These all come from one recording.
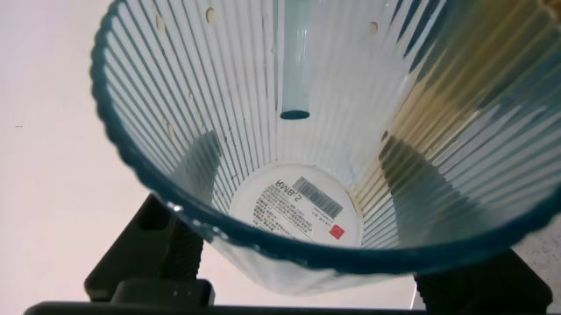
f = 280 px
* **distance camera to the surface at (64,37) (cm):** 29.4
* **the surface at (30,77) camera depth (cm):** 30.3
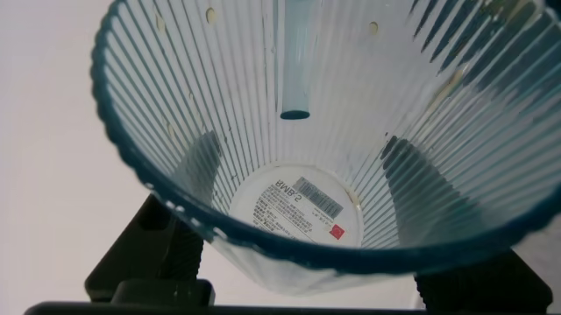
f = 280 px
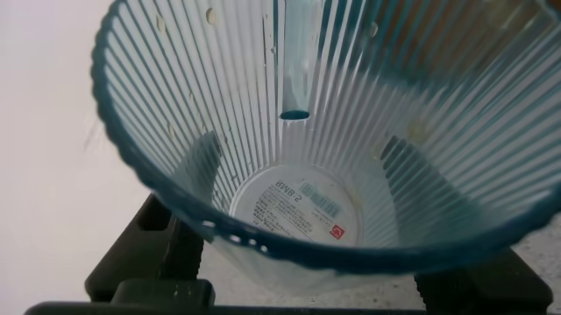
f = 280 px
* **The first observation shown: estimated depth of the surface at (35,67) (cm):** 30.2
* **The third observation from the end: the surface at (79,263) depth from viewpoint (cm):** 30.4
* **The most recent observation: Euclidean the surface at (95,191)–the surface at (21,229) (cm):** 12.6
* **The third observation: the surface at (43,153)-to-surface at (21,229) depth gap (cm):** 6.9
